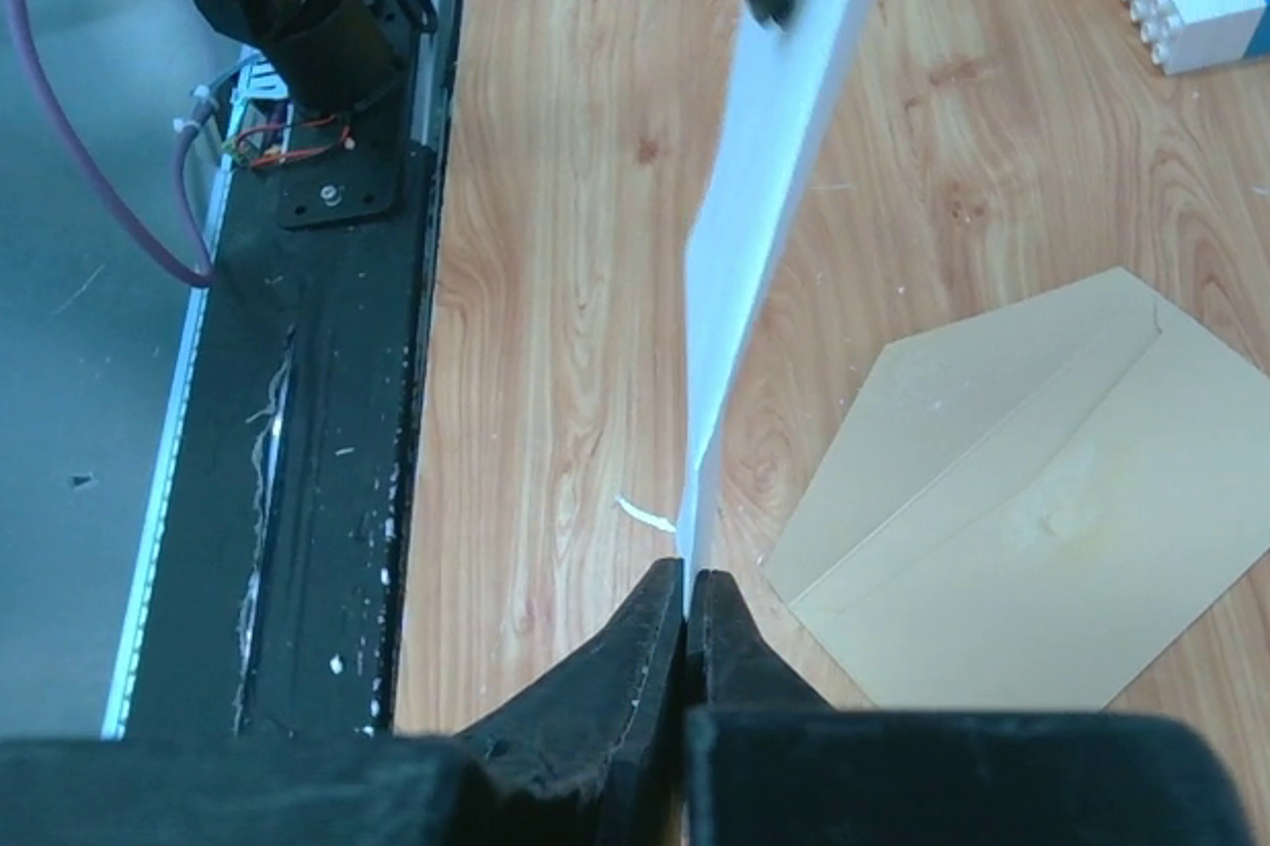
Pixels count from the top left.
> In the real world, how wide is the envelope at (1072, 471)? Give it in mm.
about 219 mm
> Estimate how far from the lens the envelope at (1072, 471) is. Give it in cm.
about 37.1 cm
